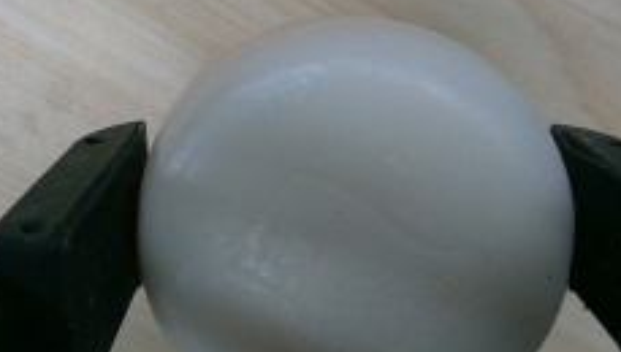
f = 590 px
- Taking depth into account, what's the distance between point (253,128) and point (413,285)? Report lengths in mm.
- 30mm
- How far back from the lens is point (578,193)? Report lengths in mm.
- 88mm
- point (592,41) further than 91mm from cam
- yes
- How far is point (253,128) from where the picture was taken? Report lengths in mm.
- 77mm
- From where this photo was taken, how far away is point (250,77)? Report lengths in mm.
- 76mm
